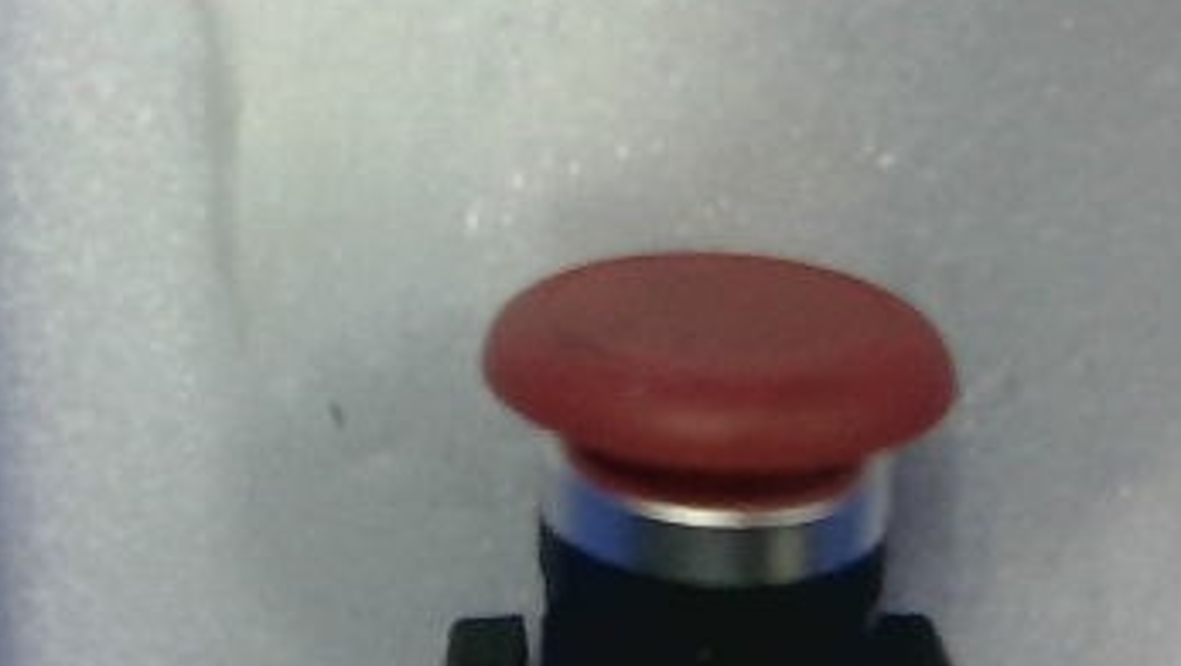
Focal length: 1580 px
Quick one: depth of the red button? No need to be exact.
4 inches
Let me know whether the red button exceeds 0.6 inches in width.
yes
